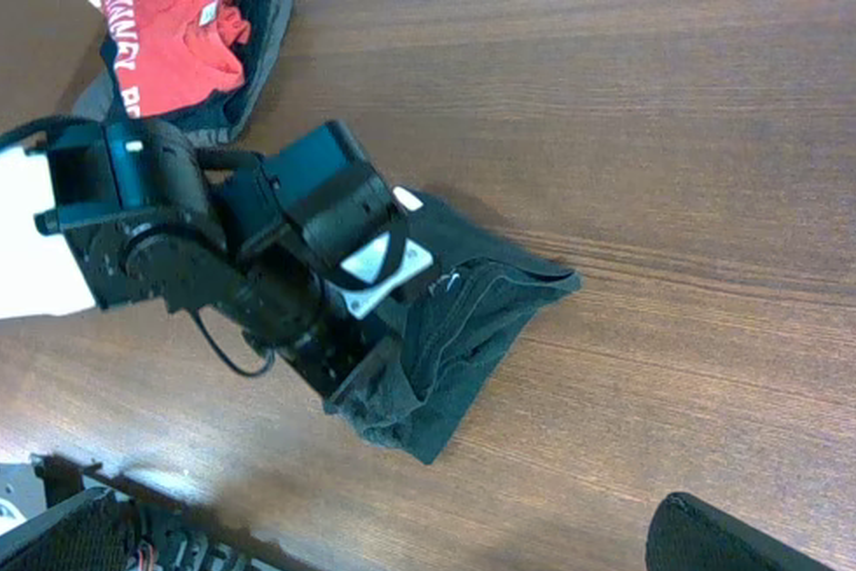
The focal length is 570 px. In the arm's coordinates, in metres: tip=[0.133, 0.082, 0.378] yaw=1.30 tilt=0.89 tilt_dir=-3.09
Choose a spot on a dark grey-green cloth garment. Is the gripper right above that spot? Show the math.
Dark grey-green cloth garment: at (458, 323)
Where the gripper would land: (580, 545)
Offset right in the picture ≈ -0.077 m
Offset up in the picture ≈ 0.181 m
Picture right, in the arm's axes = (cos(yaw), sin(yaw)) = (cos(1.30), sin(1.30)) = (0.267, 0.964)
Picture up, in the arm's axes = (-sin(yaw), cos(yaw)) = (-0.964, 0.267)
Move = offset right × picture right + offset up × picture up = -0.077 × (0.267, 0.964) + 0.181 × (-0.964, 0.267) = (-0.195, -0.026) m
Goal = tip + move = (0.133, 0.082) + (-0.195, -0.026) = (-0.062, 0.056) m
Distance to move = √((-0.195)² + (-0.026)²) = 0.197 m
Lined up (within 0.02 m)? 0.197 ≥ 0.02, so no
